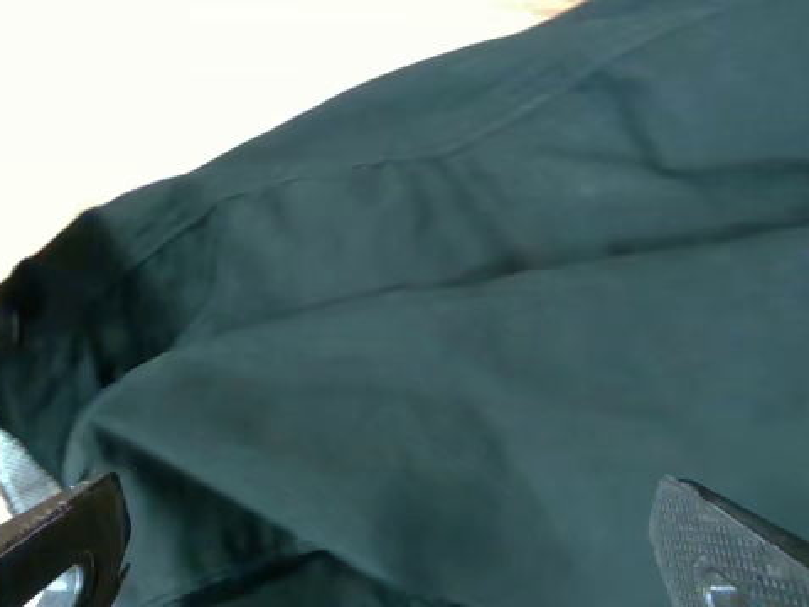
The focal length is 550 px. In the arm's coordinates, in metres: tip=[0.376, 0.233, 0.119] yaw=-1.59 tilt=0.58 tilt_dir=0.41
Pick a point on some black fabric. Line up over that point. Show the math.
Black fabric: at (553, 279)
Spot straight below the gripper: (481, 424)
Offset right in the image ≈ 0.027 m
Offset up in the image ≈ 0.055 m
Image right, in the arm's axes = (cos(yaw), sin(yaw)) = (cos(-1.59), sin(-1.59)) = (-0.019, -1.000)
Image up, in the arm's axes = (-sin(yaw), cos(yaw)) = (1.000, -0.019)
Move = offset right * image right + offset up * image up = 0.027 * (-0.019, -1.000) + 0.055 * (1.000, -0.019) = (0.054, -0.028) m
Target = tip + move = (0.376, 0.233) + (0.054, -0.028) = (0.430, 0.205) m
Length of the move = sqrt(0.054^2 + (-0.028)^2) = 0.061 m
Lined up to begin with (within 0.02 m)? 0.061 >= 0.02, so no
